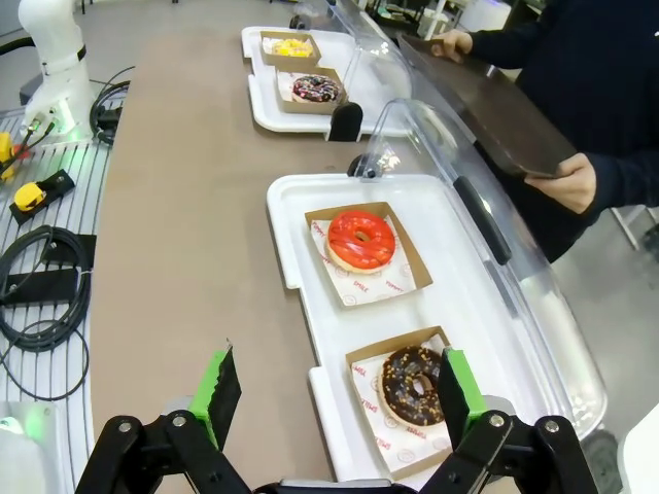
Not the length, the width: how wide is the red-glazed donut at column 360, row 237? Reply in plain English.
The true width of the red-glazed donut at column 360, row 237 is 8.8 cm.

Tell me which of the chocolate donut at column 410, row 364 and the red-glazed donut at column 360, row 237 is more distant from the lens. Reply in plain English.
Given the chocolate donut at column 410, row 364 and the red-glazed donut at column 360, row 237, the farther one from the lens is the red-glazed donut.

